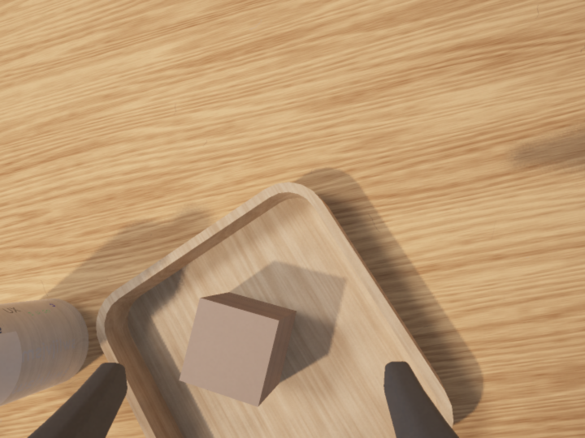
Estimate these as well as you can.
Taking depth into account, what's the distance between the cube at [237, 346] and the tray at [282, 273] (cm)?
6.4 centimetres
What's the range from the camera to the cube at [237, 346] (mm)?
Roughly 251 millimetres.
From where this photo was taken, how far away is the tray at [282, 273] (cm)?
The camera is 29.8 centimetres from the tray at [282, 273].
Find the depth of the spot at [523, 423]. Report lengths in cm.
26.3 centimetres.
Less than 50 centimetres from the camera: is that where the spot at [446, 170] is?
Yes
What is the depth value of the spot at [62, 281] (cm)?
Looks like 33.6 centimetres.
